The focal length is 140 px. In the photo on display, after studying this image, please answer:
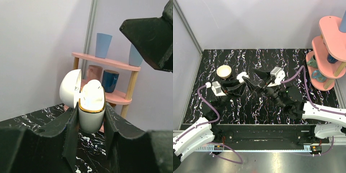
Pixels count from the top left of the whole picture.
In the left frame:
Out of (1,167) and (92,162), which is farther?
(92,162)

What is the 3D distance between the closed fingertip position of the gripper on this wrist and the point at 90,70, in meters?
0.65

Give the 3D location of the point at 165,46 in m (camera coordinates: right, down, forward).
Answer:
(0.096, -0.048, 0.165)

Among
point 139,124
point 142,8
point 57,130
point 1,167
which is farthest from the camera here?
point 139,124

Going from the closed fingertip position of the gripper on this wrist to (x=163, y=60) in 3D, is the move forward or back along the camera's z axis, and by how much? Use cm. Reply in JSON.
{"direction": "forward", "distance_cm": 1.9}

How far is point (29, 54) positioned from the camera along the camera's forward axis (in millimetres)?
693

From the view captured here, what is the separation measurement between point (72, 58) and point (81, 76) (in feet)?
0.53

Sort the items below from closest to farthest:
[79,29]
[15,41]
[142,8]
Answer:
[15,41] → [142,8] → [79,29]

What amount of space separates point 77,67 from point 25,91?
0.32m

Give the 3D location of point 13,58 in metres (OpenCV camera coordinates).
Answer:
(-0.324, -0.125, 0.639)

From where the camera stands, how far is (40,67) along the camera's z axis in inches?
30.02

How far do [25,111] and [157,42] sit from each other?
0.77 m

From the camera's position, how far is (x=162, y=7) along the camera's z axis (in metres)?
0.70

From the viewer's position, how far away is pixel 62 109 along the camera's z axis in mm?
903

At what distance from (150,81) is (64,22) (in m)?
0.58

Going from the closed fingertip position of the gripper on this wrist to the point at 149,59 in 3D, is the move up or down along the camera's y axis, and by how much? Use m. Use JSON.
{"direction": "up", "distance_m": 0.054}

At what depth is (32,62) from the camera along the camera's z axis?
0.72 m

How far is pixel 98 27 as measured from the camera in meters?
0.92

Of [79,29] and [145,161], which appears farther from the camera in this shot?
[79,29]

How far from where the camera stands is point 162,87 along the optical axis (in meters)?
0.74

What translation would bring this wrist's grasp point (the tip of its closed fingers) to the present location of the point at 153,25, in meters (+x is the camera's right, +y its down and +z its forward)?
(0.073, -0.091, 0.008)

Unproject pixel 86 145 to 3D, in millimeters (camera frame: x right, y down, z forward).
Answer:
(-1, 260, 620)

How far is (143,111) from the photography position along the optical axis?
0.81 meters

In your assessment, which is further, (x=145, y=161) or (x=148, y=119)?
(x=148, y=119)

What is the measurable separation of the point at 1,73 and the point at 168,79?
31.77 inches

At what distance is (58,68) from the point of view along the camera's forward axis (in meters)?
0.87

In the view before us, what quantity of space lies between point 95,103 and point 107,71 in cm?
63.2
